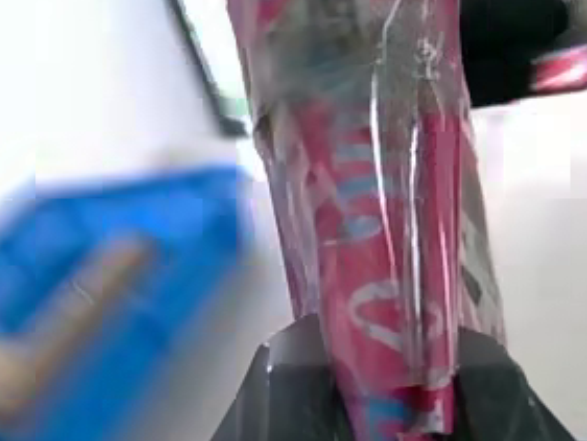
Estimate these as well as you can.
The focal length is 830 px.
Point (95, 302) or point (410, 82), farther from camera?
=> point (95, 302)
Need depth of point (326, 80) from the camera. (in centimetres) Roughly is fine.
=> 9
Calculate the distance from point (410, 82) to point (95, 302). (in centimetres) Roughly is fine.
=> 51
